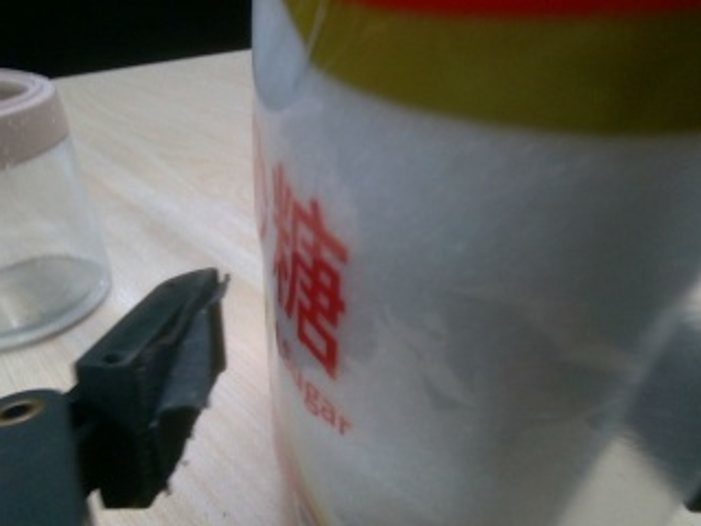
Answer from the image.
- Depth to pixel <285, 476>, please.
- 0.151 m
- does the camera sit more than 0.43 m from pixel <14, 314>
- nope
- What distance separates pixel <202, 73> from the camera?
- 0.578 m
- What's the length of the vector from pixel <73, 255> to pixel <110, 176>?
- 0.159 m
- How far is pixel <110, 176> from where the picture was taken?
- 0.337 m
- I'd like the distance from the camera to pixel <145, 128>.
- 0.418 m
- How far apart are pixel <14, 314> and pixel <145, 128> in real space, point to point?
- 0.272 m
